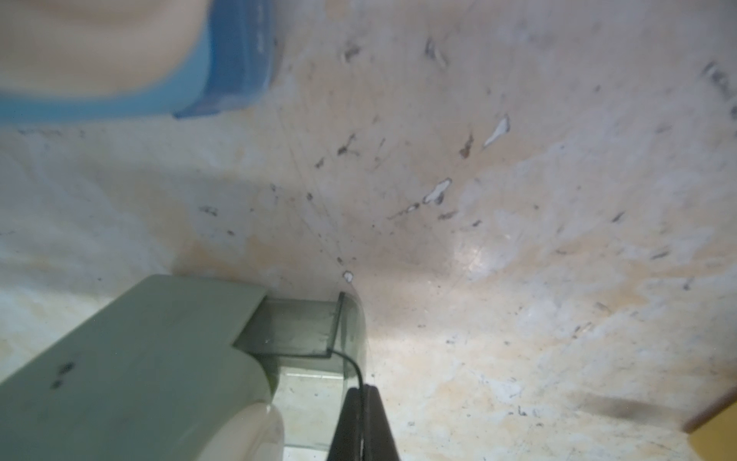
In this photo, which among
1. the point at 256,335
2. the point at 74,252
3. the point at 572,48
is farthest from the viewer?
the point at 74,252

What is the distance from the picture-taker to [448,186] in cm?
7.8

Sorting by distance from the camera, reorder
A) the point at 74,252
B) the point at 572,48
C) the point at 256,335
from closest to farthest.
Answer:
1. the point at 572,48
2. the point at 256,335
3. the point at 74,252

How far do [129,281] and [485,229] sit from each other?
0.147 meters

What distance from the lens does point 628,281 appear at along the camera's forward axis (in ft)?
0.281

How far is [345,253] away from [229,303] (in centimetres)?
4.5

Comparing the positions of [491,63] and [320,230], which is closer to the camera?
[491,63]

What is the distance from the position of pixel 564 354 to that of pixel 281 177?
0.125 meters

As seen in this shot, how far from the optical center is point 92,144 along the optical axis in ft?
0.281

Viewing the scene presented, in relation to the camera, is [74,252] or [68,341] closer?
[68,341]

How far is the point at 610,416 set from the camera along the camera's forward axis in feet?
0.383

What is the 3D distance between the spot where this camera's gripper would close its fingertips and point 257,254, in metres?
0.061

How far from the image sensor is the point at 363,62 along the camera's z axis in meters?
0.066

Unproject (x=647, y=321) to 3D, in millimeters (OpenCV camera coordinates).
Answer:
(101, 27, 92)

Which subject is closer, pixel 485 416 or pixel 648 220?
pixel 648 220

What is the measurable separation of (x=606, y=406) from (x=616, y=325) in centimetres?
4.7

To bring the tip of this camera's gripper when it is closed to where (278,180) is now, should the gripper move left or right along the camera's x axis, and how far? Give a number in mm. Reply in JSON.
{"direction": "left", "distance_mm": 29}

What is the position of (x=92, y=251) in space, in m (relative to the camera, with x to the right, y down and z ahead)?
(-0.114, 0.004, 0.108)

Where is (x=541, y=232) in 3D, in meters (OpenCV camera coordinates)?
(0.056, -0.002, 0.082)

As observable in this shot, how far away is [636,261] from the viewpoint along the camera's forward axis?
0.082 m

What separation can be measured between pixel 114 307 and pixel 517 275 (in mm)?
134

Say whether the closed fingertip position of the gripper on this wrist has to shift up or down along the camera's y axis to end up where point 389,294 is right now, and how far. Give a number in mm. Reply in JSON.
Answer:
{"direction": "up", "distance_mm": 31}

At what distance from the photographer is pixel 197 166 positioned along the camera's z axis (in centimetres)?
8.5

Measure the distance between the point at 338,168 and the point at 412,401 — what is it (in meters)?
0.111

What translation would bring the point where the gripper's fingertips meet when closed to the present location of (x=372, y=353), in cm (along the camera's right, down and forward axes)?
(0.3, -0.4, 2.0)

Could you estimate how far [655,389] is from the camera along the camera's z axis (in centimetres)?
10.6

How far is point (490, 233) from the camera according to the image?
0.275ft
